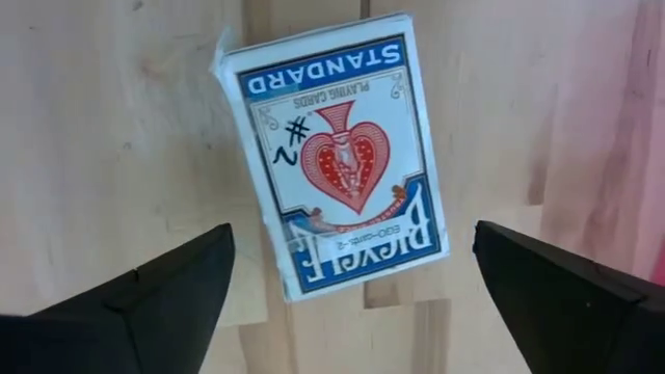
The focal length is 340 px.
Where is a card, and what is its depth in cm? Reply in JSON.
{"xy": [322, 87], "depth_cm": 11.6}
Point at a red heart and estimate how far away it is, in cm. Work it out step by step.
Position in the image: (345, 157)
Edges: (322, 191), (361, 122)
Size in pixels = sqrt((361 - 322)**2 + (191 - 122)**2) = 79 px
True size ~ 2.9 cm
Depth = focal length * true size / size in pixels = 340 * 2.9 / 79 = 12.5 cm
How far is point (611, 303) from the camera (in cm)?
6.1
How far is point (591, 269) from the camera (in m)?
0.071
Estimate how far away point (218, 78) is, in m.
0.114
